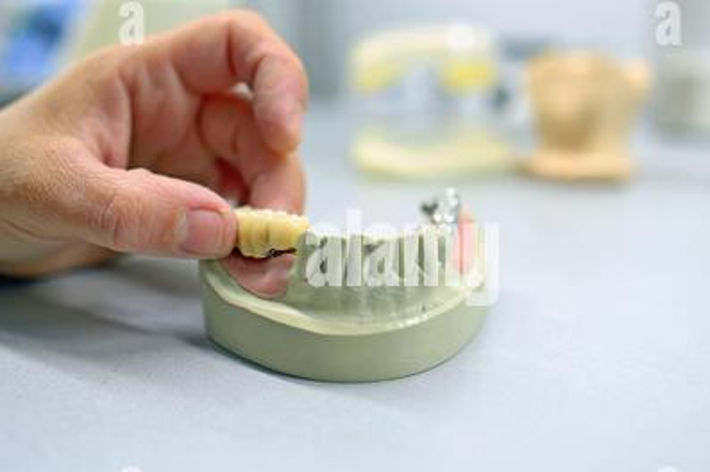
**How far off is the dental plaster model at [355, 299] from whoever took this picture? Round it. Don't use digits.**
thirty-six centimetres

**distance from camera to the blurred dental model at [583, 115]? Round it. Don't use digits.**
fifty-nine centimetres

**Give me the range from the camera to the spot at [555, 379]. Round it. Don't use digits.**
thirty-seven centimetres

**Measure how far the spot at [555, 379] and the dental plaster model at [355, 299] are from each other. Round it. Don't use digits.**
six centimetres

**Work out how far the spot at [267, 274] is from the camera's viewpoint. Round it. Don't use digits.**
thirty-eight centimetres

**What is the direct line distance between the spot at [319, 374] and the blurred dental model at [583, 115]? Round it. Don't use digits.**
twenty-six centimetres

**camera to the spot at [319, 374] distance pls
Round it. Don't use digits.**
thirty-six centimetres

**How distant is the spot at [632, 320] from the spot at [267, 274]? Round it. Don't use digits.**
eleven centimetres

